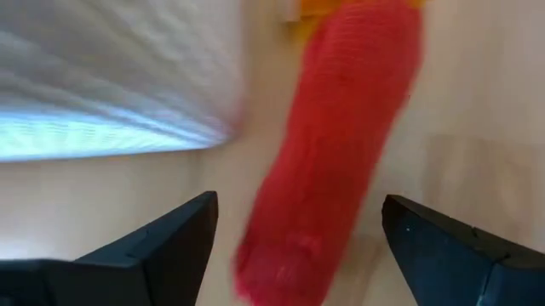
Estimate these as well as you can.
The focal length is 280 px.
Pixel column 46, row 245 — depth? Around 14.5 cm.
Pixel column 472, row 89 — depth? Around 12.4 cm.
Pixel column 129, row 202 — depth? Around 14.1 cm.
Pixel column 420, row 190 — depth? Around 12.1 cm.
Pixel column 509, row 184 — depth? Around 11.6 cm.
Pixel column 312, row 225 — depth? Around 9.4 cm.
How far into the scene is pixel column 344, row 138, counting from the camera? Around 9.5 cm.
